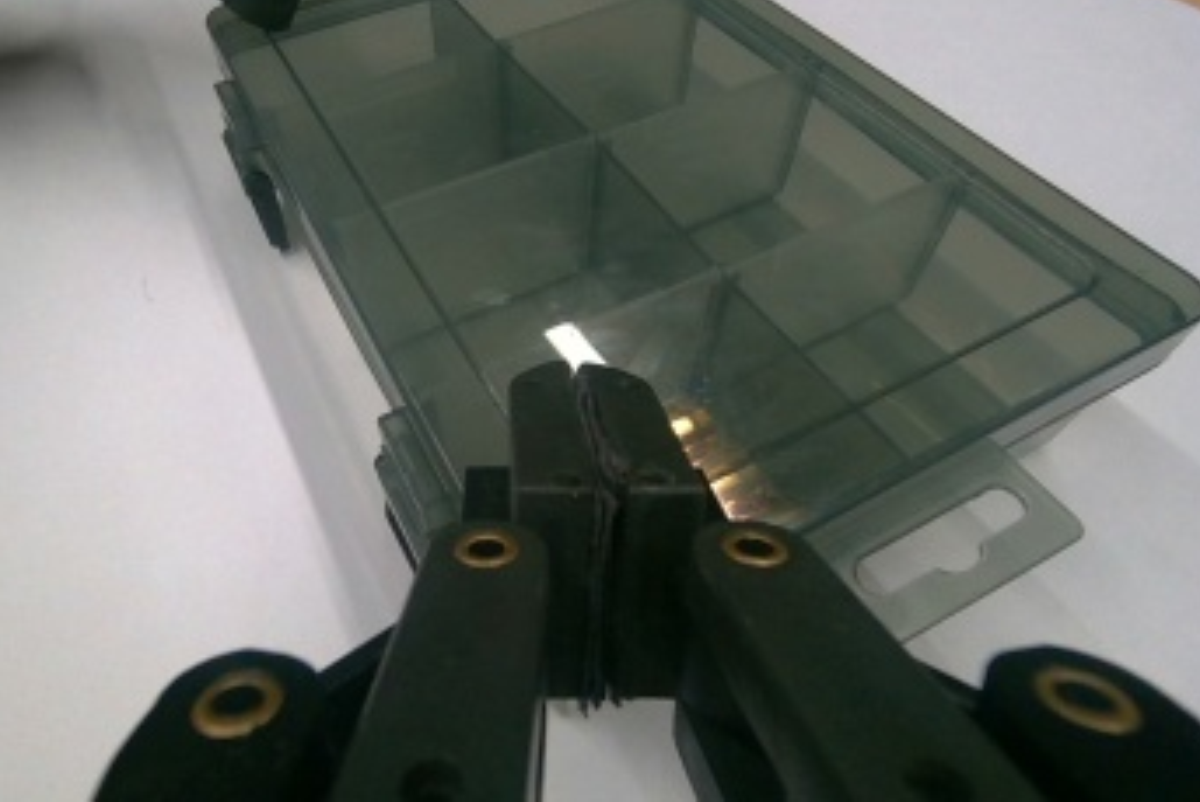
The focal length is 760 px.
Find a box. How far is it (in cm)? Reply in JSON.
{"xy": [676, 173], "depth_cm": 18.9}
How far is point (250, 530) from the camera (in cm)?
16.3
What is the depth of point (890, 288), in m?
0.18
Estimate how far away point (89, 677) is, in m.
0.14
